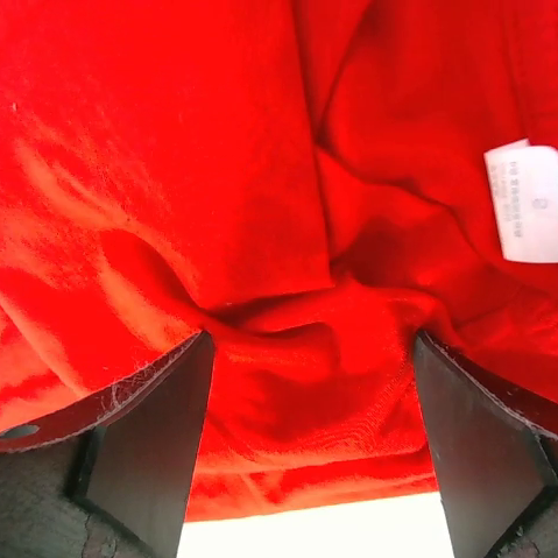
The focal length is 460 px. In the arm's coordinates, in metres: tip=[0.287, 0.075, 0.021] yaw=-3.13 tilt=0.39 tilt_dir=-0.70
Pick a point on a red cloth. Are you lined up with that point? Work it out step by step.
Red cloth: at (254, 171)
Going straight down, the gripper lands at: (312, 343)
Offset right in the picture ≈ -0.019 m
Offset up in the picture ≈ 0.054 m
Picture right, in the arm's axes = (cos(yaw), sin(yaw)) = (cos(-3.13), sin(-3.13)) = (-1.000, -0.012)
Picture up, in the arm's axes = (-sin(yaw), cos(yaw)) = (0.012, -1.000)
Move = offset right × picture right + offset up × picture up = -0.019 × (-1.000, -0.012) + 0.054 × (0.012, -1.000) = (0.020, -0.054) m
New position = tip + move = (0.287, 0.075) + (0.020, -0.054) = (0.307, 0.021) m
Distance to move = √(0.020² + (-0.054)²) = 0.058 m
Lined up (within 0.02 m)? 0.058 ≥ 0.02, so no
